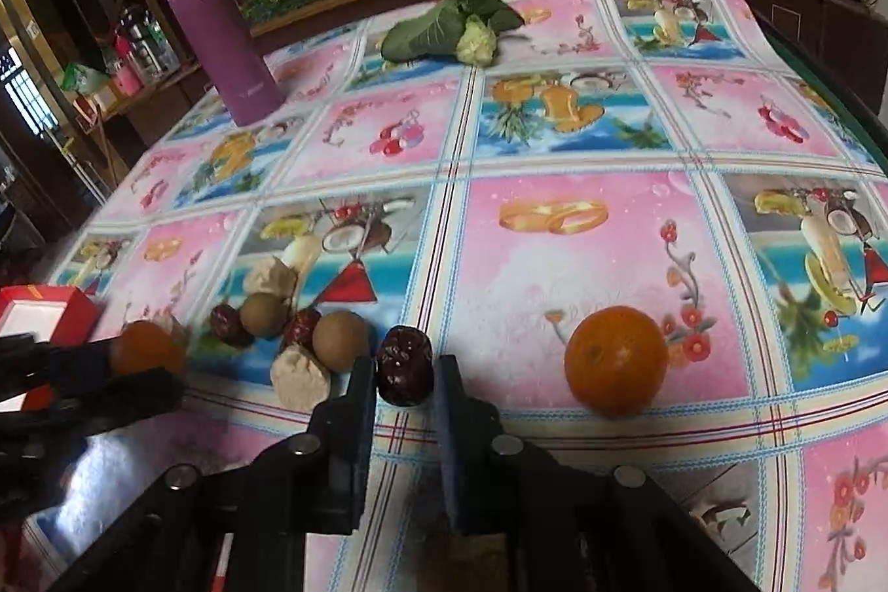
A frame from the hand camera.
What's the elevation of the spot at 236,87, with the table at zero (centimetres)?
approx. 4.5 cm
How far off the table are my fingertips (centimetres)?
approx. 2.1 cm
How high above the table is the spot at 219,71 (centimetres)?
approx. 7.0 cm
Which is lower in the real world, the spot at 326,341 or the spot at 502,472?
the spot at 326,341
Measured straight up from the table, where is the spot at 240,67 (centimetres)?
approx. 6.4 cm
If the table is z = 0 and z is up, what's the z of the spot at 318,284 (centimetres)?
approx. 0.0 cm
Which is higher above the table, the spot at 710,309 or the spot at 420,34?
the spot at 420,34
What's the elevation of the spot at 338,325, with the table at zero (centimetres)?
approx. 1.9 cm
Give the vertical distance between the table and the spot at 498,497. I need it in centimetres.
approx. 5.3 cm
